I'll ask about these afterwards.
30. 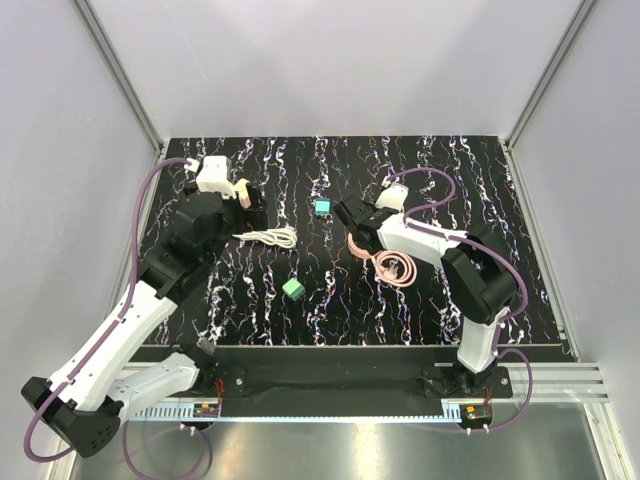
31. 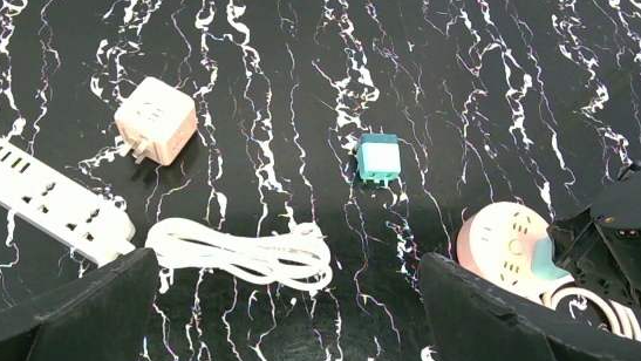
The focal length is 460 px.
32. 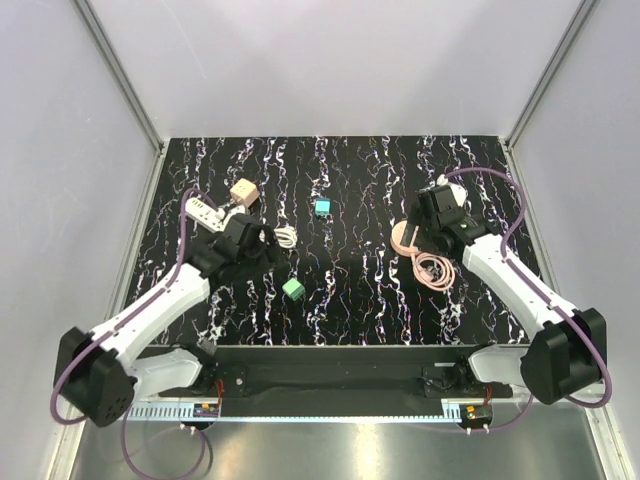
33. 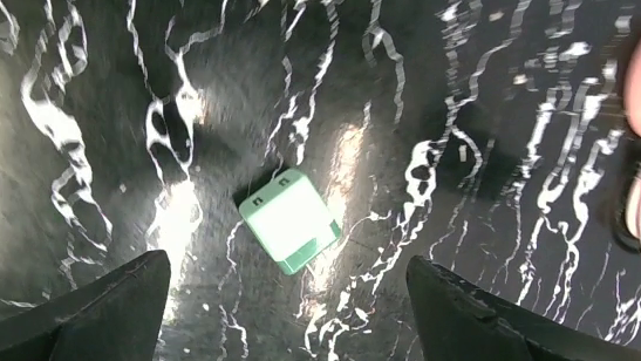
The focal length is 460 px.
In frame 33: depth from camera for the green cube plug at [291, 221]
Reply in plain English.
The depth of the green cube plug at [291, 221] is 24.6 cm.
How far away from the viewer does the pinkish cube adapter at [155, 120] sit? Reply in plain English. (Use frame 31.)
From where the picture was taken, the pinkish cube adapter at [155, 120] is about 42.8 cm away.
